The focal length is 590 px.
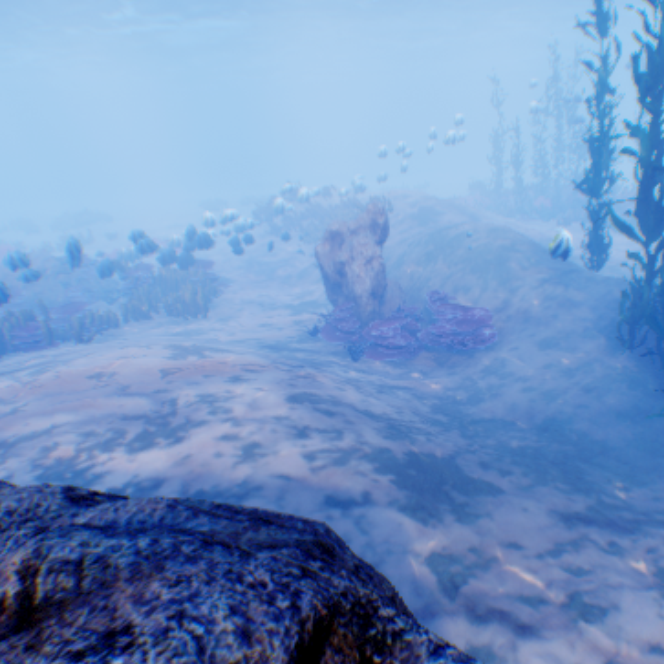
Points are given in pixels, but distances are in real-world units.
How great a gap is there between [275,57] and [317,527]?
2688 inches

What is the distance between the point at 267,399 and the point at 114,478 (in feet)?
6.80

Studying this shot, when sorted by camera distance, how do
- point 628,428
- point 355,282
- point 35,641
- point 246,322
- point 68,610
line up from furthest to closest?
point 246,322, point 355,282, point 628,428, point 68,610, point 35,641

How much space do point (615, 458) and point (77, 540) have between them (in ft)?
25.0

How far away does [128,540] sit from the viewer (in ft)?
4.43

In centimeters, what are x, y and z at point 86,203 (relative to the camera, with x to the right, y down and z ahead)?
(-2488, -1308, 6657)

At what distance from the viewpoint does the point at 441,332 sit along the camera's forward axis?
1184 cm

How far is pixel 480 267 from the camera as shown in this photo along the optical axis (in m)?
13.6

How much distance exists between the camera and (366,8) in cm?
4203

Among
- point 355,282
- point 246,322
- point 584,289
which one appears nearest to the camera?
point 584,289

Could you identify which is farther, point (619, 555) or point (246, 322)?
point (246, 322)

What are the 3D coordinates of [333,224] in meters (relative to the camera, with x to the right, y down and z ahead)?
(0.14, -2.46, 13.89)

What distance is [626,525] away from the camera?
5.29m

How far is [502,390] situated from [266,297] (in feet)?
34.6

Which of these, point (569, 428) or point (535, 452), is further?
point (569, 428)

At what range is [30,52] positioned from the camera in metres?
53.0

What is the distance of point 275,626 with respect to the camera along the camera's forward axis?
3.51 feet

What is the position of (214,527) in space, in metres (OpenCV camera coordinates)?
(-0.33, 0.57, 1.72)

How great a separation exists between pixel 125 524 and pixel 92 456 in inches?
198

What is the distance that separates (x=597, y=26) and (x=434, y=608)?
486 inches

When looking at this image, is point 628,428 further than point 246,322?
No

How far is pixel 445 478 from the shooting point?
5.88m

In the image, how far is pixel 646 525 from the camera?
5.33 m
